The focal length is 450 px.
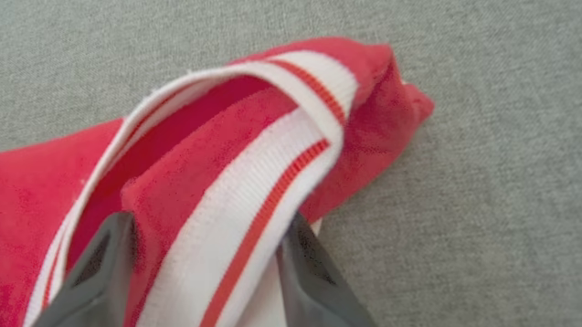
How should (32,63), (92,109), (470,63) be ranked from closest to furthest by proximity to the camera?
(470,63)
(92,109)
(32,63)

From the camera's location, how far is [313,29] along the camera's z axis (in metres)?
0.172

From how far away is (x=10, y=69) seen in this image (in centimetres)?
21.3

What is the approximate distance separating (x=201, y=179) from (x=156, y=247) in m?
0.020

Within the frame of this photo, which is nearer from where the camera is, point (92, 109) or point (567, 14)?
point (567, 14)

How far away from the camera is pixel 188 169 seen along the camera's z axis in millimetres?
105

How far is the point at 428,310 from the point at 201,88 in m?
0.080

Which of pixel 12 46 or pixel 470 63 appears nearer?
pixel 470 63

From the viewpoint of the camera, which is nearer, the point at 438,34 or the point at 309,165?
the point at 309,165

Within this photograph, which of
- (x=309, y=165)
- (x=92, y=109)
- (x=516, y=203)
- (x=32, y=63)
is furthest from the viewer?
(x=32, y=63)

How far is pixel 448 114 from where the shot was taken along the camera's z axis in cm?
14.2

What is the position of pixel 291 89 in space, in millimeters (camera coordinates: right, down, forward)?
(0, -15, 93)

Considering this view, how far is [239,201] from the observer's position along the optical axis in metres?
0.101

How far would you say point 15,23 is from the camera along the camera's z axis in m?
0.236

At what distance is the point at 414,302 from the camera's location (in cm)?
11.9

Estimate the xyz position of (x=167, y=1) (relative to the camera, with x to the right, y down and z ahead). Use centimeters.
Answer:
(-5.6, -7.3, 20.4)

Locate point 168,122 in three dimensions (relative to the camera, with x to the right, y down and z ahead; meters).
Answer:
(-0.030, -0.010, 0.109)

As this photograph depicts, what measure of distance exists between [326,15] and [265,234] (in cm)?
10.4

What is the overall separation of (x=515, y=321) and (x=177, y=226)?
0.085 m

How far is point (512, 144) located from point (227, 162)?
80 millimetres

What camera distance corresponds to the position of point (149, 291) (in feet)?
0.341

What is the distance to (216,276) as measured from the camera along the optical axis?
0.102m

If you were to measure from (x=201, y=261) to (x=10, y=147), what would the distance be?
13.3 cm
